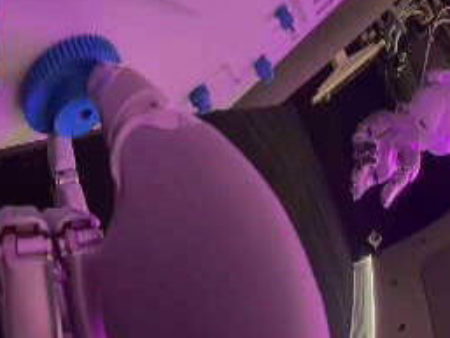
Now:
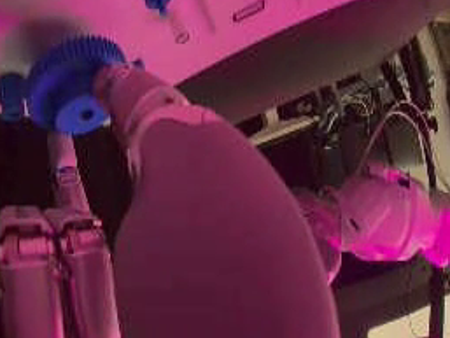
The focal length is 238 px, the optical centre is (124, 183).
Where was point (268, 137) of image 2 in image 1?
[341, 78]
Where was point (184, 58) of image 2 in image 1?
[285, 42]
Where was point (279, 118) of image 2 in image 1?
[347, 55]
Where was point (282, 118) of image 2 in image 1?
[351, 53]
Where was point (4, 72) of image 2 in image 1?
[197, 82]
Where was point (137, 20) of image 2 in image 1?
[268, 32]
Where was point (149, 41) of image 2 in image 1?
[270, 40]
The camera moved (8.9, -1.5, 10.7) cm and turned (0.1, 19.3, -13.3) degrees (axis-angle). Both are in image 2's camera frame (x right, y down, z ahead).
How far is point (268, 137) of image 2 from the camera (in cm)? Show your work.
Same point in image 1: (341, 78)
Lens distortion: too large to triangulate
Estimated depth ≈ 138.4 cm
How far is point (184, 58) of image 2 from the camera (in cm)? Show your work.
Same point in image 1: (285, 42)
Lens distortion: too large to triangulate
Estimated depth ≈ 19.4 cm
